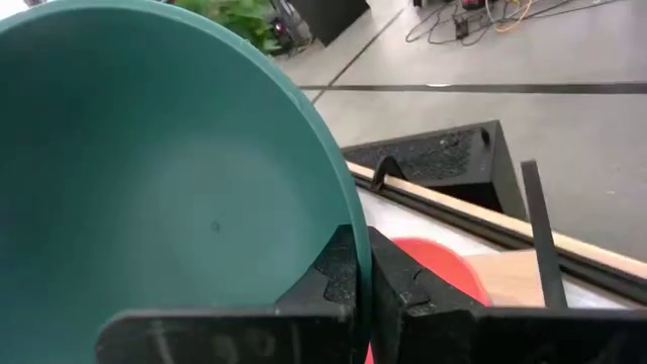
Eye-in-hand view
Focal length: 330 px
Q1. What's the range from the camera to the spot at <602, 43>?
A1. Around 1.80 meters

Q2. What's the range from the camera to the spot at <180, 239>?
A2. Around 0.15 meters

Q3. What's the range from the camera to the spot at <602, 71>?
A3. Around 1.67 meters

